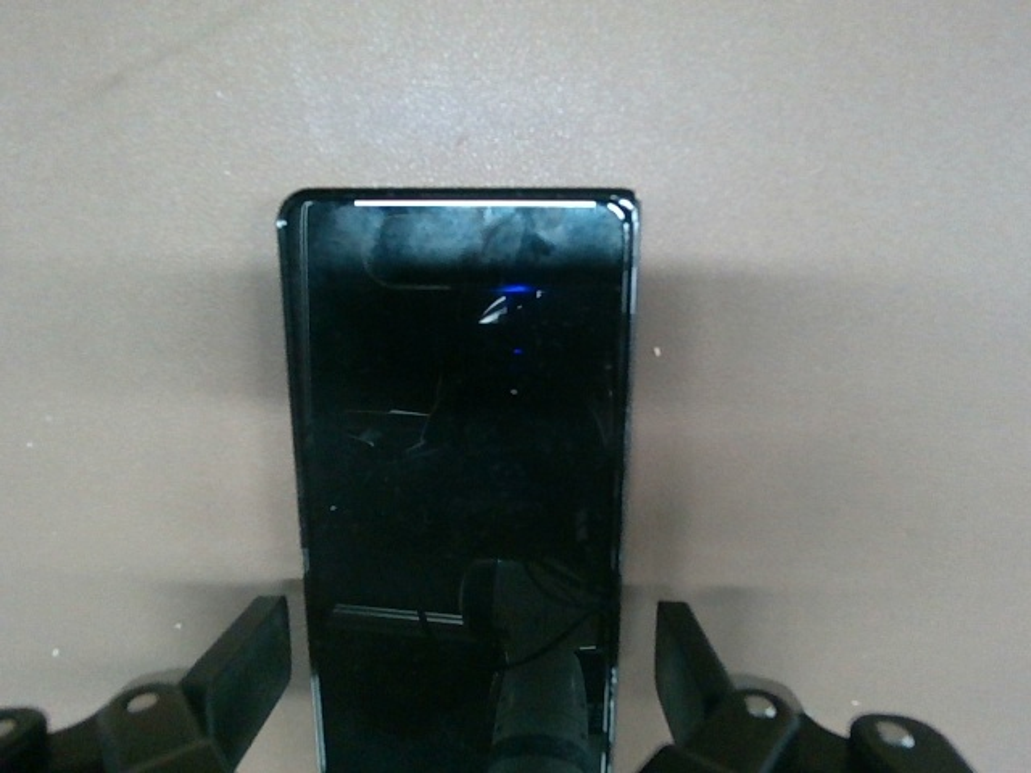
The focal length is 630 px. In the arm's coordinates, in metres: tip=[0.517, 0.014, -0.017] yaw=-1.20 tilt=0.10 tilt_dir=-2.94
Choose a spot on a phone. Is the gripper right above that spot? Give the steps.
Phone: pixel (459, 321)
Going straight down, the gripper lands at: (478, 615)
Gap right in the image ≈ -0.001 m
Gap up in the image ≈ 0.080 m
Image right, in the arm's axes = (cos(yaw), sin(yaw)) = (cos(-1.20), sin(-1.20)) = (0.362, -0.932)
Image up, in the arm's axes = (-sin(yaw), cos(yaw)) = (0.932, 0.362)
Move = gap right × image right + gap up × image up = -0.001 × (0.362, -0.932) + 0.080 × (0.932, 0.362) = (0.074, 0.030) m
Target = tip + move = (0.517, 0.014) + (0.074, 0.030) = (0.591, 0.044) m
Distance to move = √(0.074² + 0.030²) = 0.080 m
Lined up (within 0.02 m)? 0.080 ≥ 0.02, so no
